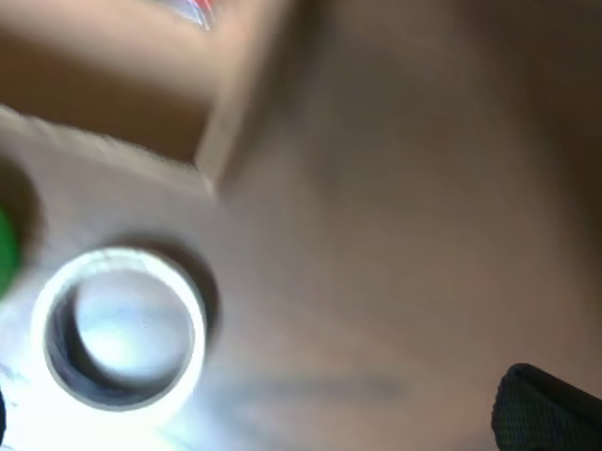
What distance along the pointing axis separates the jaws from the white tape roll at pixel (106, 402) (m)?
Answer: Around 0.147 meters.
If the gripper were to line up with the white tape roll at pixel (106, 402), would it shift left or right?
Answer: Left.
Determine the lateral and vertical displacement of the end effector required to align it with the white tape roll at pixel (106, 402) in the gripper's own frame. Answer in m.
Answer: 0.078 meters left / 0.143 meters down.
